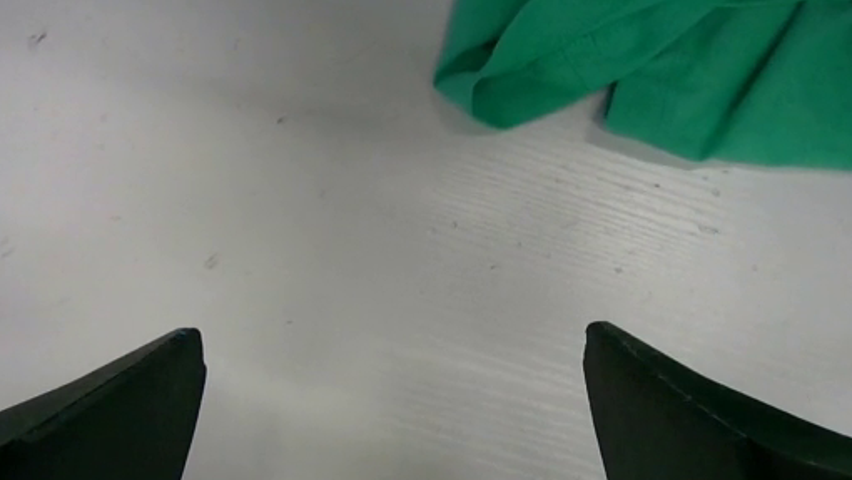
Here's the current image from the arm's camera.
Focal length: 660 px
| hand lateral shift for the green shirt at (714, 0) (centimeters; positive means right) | +11.2 |
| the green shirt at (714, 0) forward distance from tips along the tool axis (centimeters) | 13.8 |
